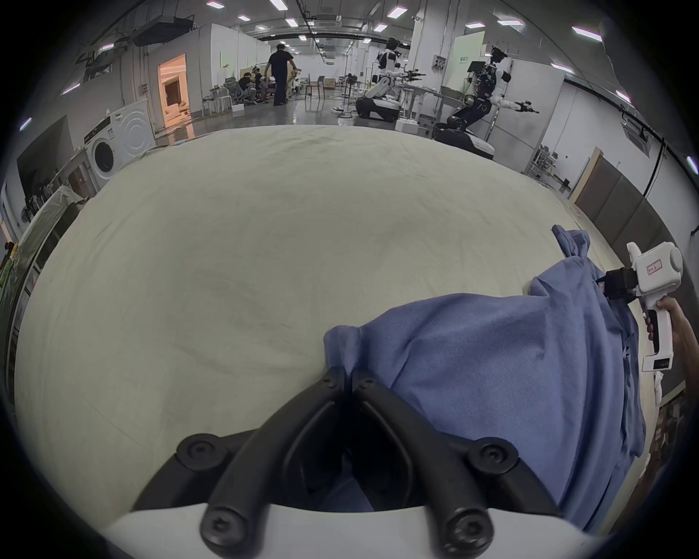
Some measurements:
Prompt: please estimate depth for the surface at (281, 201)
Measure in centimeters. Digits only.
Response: 18.7

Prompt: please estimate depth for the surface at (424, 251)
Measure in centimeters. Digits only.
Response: 16.2

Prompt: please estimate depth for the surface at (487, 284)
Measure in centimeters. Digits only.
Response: 14.9

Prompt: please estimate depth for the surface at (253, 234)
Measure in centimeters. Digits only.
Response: 15.5

